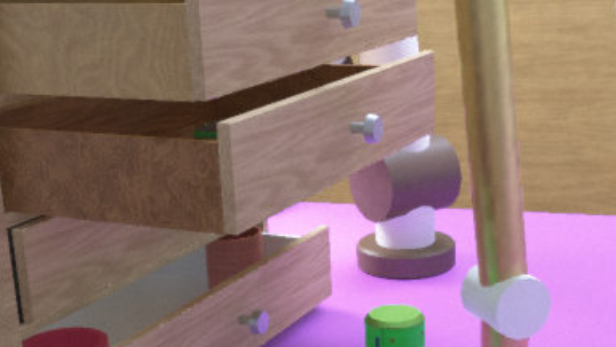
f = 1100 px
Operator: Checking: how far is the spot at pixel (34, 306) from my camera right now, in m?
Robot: The spot at pixel (34, 306) is at a depth of 1.01 metres.
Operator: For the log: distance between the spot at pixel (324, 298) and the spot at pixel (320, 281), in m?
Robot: The spot at pixel (324, 298) and the spot at pixel (320, 281) sit about 0.03 metres from each other.
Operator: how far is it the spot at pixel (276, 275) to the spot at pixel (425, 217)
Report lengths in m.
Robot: The 3D distance between the spot at pixel (276, 275) and the spot at pixel (425, 217) comes to 0.31 metres.
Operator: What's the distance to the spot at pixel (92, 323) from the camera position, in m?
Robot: The distance between the camera and the spot at pixel (92, 323) comes out to 1.30 metres.
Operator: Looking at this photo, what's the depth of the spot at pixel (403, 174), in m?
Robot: The spot at pixel (403, 174) lies at roughly 1.43 metres from the camera.
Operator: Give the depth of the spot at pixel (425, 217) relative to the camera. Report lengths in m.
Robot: By my estimate, the spot at pixel (425, 217) is 1.47 metres from the camera.
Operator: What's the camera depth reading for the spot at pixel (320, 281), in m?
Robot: The photo places the spot at pixel (320, 281) at a depth of 1.33 metres.
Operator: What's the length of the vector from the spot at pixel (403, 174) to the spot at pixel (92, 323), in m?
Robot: The direct distance between the spot at pixel (403, 174) and the spot at pixel (92, 323) works out to 0.44 metres.
